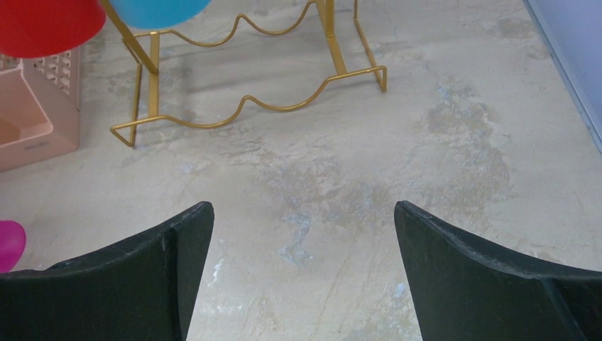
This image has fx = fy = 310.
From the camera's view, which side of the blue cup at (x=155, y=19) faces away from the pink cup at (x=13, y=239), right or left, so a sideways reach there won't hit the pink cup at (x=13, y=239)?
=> Right.
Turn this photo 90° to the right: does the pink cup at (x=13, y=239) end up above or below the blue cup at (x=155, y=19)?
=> Above.
